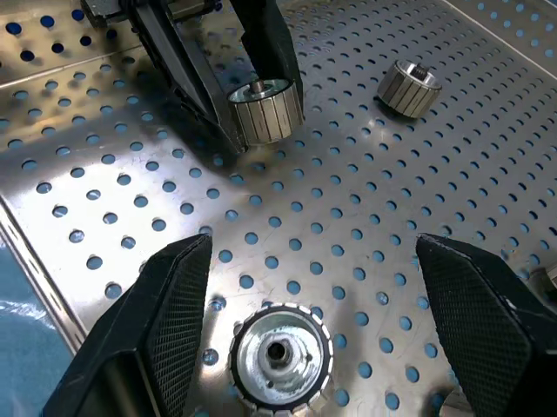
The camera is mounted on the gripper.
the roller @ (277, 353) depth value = 13 cm
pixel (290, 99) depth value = 15 cm
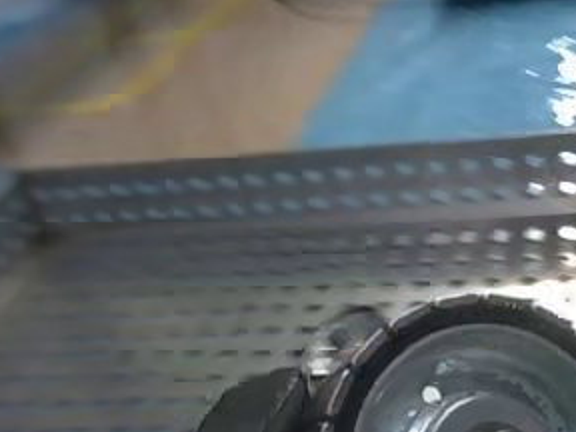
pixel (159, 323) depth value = 34 cm
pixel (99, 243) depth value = 41 cm
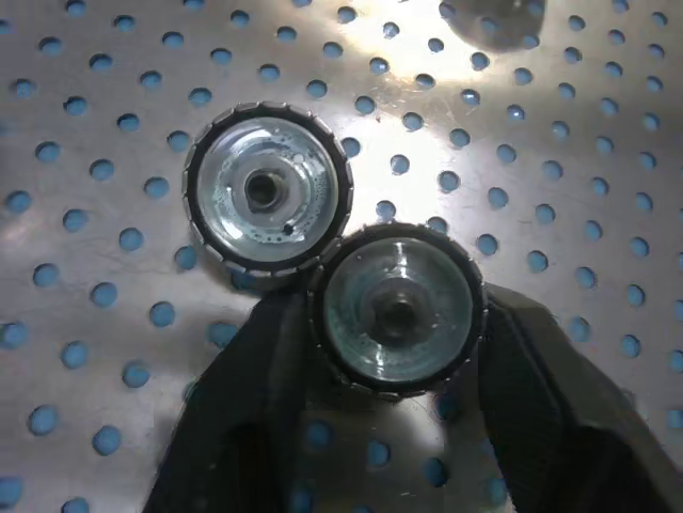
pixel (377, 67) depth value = 14 cm
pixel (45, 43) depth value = 14 cm
